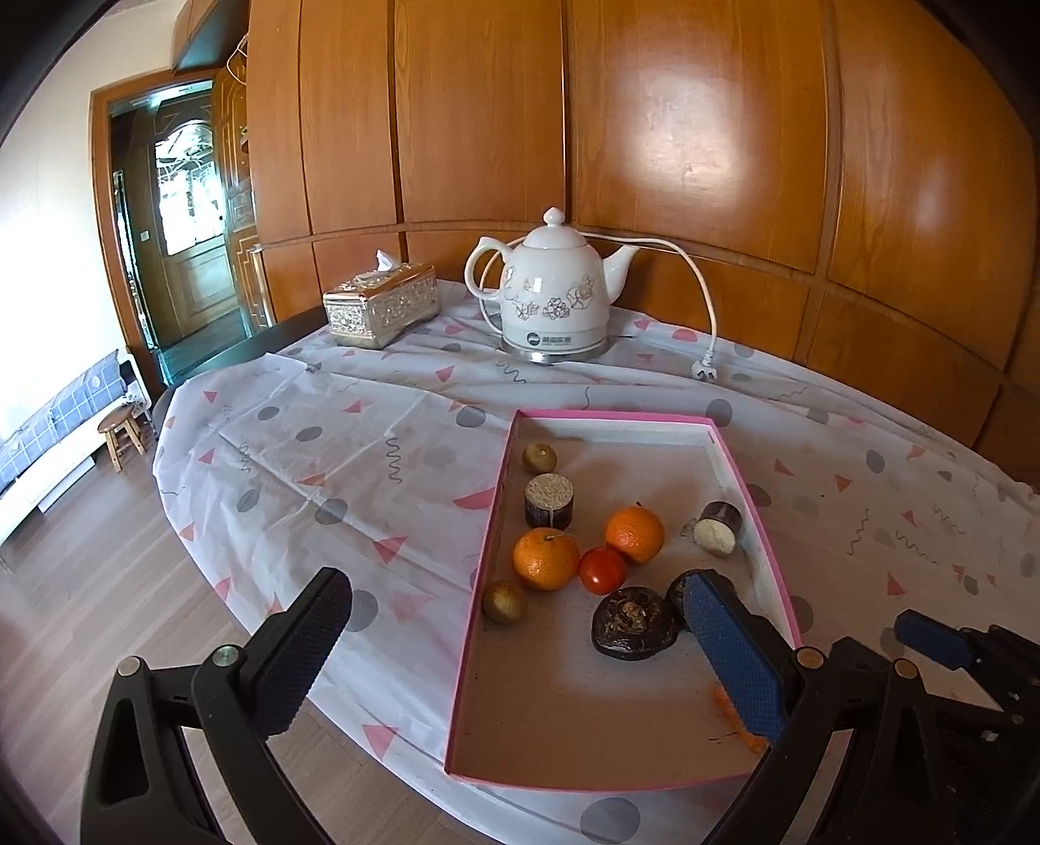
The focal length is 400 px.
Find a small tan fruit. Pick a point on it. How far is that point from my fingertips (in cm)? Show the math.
Where the fingertips would meet: pixel (516, 557), depth ≈ 13.1 cm
Small tan fruit: pixel (504, 602), depth ≈ 21.2 cm
Ahead = object depth - fingertip depth = 21.2 - 13.1 = 8.1 cm
Right of the fingertips ≈ -0.7 cm
Down from the fingertips ≈ 4.9 cm
Total distance = √(ahead² + right² + down²) = √(8.1² + (-0.7)² + 4.9²) = 9.5 cm
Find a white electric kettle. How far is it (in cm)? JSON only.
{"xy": [558, 292], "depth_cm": 45.5}
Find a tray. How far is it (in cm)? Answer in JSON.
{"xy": [546, 711], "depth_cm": 18.0}
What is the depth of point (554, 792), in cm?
12.5
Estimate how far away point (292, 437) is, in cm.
39.9
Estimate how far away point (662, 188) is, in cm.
44.4
